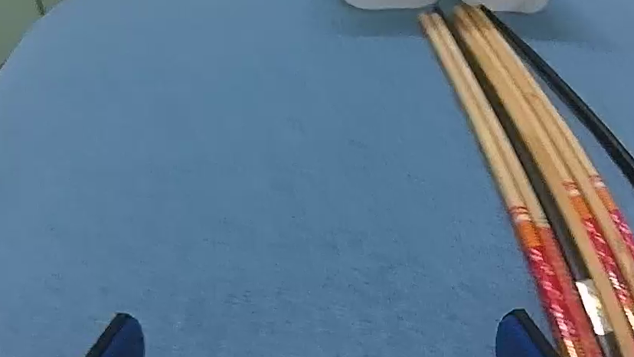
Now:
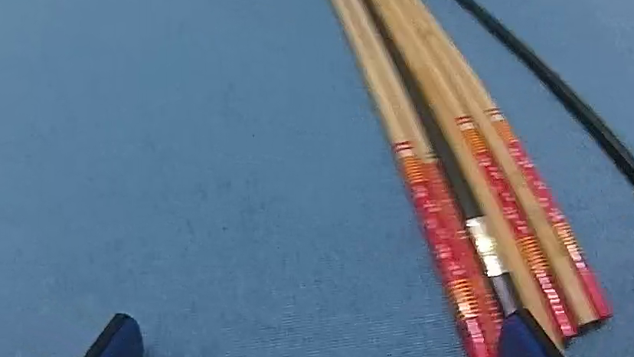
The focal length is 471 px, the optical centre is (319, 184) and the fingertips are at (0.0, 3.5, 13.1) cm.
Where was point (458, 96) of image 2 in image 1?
[564, 162]
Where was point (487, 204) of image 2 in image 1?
[594, 267]
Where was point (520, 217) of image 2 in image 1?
[621, 280]
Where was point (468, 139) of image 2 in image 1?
[575, 205]
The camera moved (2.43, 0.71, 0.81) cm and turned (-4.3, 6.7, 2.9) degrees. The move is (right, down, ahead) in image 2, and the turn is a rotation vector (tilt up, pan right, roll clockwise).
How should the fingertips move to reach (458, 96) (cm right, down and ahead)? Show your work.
In image 1: (564, 162)
Lens distortion: too large to triangulate
Estimated depth ≈ 17.5 cm
Right of the camera ≈ 5.4 cm
Down from the camera ≈ -3.4 cm
From the fingertips = (right, down, depth) − fingertips = (5.4, -3.4, 17.5) − (0.0, 3.5, 13.1) = (5.4, -6.9, 4.4) cm
Would the fingertips close on that exact spot? no
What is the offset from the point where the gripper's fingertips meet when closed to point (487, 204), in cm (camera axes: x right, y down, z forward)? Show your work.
In image 1: (594, 267)
Lens distortion: too large to triangulate
Estimated depth ≈ 14.3 cm
Right of the camera ≈ 5.3 cm
Down from the camera ≈ 0.6 cm
From the fingertips = (right, down, depth) − fingertips = (5.3, 0.6, 14.3) − (0.0, 3.5, 13.1) = (5.3, -2.9, 1.2) cm
Would the fingertips close on that exact spot? no
